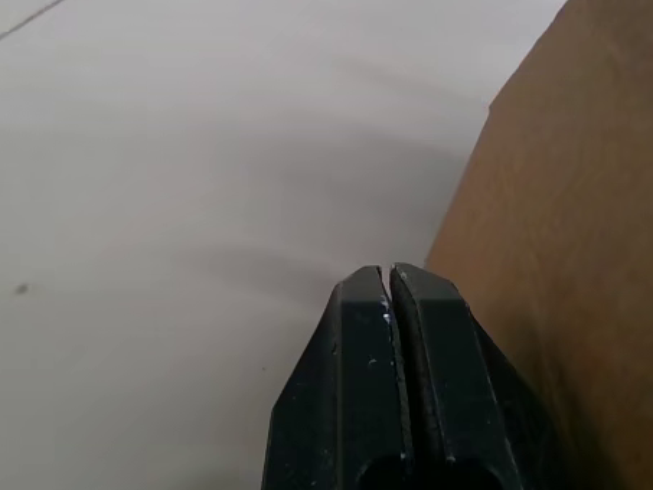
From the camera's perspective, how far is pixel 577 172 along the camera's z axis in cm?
7.9

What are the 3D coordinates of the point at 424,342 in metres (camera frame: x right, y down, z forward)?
(0.012, 0.012, 0.069)

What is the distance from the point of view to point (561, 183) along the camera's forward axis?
82mm

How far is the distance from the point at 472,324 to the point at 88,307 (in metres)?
0.086

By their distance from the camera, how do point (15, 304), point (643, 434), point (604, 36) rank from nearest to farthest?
point (643, 434), point (604, 36), point (15, 304)

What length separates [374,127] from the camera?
19.7cm

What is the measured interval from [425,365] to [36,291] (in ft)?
0.306

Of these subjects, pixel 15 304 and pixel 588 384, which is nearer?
pixel 588 384

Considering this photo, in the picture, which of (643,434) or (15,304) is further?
(15,304)

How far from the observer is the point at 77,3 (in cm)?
20.8

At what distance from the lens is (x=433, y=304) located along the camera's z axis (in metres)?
0.076

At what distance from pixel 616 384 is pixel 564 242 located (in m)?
0.022

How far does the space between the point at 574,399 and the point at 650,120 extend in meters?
0.035

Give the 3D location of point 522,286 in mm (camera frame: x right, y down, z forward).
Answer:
(29, 6, 84)

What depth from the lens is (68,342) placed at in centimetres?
11.6

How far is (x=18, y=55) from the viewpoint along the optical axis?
0.582ft

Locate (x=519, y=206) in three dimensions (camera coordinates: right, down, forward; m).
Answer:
(0.032, -0.006, 0.092)

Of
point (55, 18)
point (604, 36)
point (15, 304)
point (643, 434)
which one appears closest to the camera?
point (643, 434)

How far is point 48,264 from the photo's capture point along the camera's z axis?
128 mm

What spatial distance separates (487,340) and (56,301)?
3.65 inches

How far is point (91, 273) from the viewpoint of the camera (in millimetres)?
129

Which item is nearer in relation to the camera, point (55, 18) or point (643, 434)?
point (643, 434)
